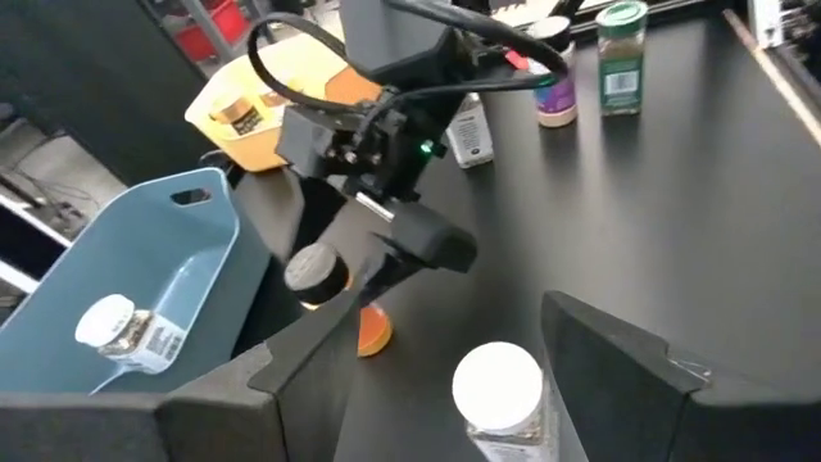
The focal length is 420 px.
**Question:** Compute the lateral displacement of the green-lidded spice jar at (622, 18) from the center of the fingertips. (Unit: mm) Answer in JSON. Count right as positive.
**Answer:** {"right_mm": 191}

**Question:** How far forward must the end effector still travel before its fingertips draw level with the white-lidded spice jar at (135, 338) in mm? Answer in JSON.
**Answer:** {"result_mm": 219}

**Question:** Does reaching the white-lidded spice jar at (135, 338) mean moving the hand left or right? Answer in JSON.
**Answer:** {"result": "left"}

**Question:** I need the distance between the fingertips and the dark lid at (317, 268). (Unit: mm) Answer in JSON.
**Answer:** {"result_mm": 215}

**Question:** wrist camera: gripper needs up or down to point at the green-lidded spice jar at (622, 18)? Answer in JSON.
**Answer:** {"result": "up"}

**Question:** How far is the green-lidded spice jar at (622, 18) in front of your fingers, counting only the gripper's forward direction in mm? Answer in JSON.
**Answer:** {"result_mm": 350}

